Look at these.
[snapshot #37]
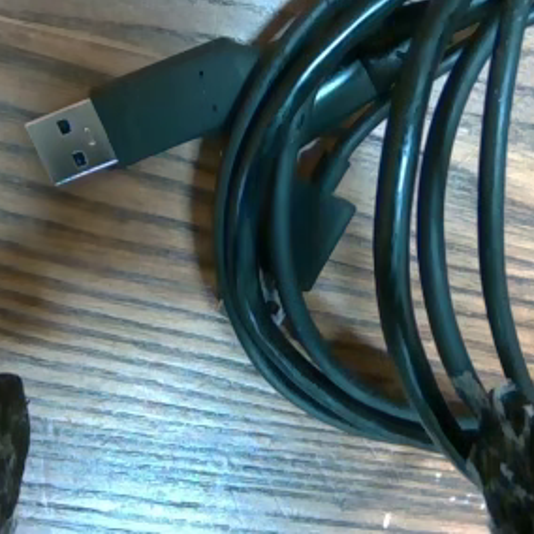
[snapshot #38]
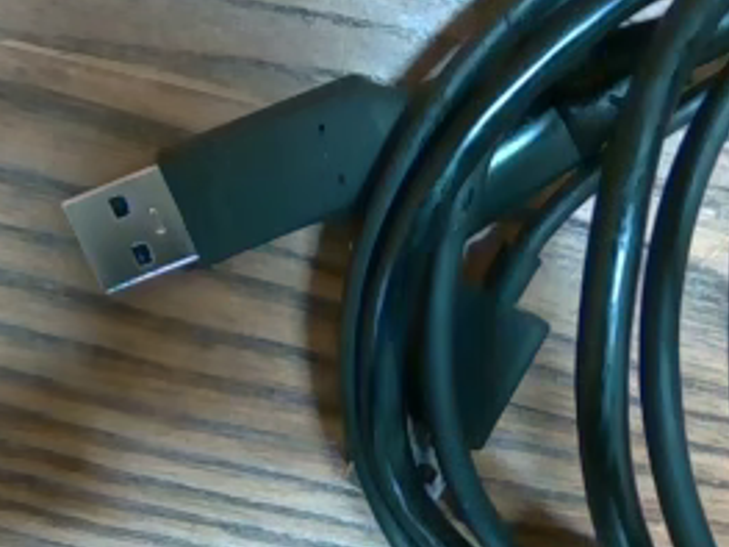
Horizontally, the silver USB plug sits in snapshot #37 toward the left.
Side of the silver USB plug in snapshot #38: left.
